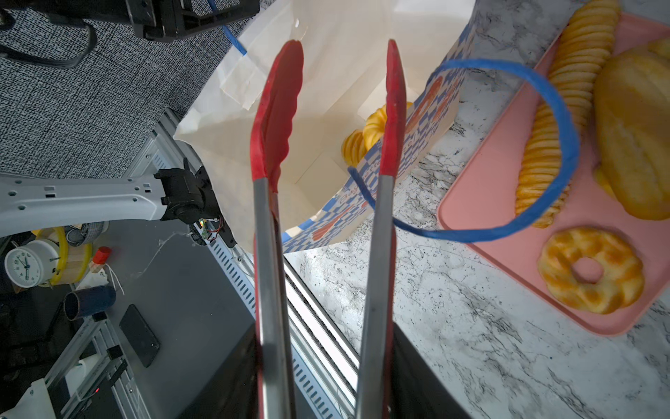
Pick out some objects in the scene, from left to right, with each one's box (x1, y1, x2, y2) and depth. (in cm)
- black smartphone: [119, 304, 160, 367], 58.7 cm
- pink tray: [437, 14, 670, 336], 37.6 cm
- long ridged bread: [515, 0, 620, 228], 32.5 cm

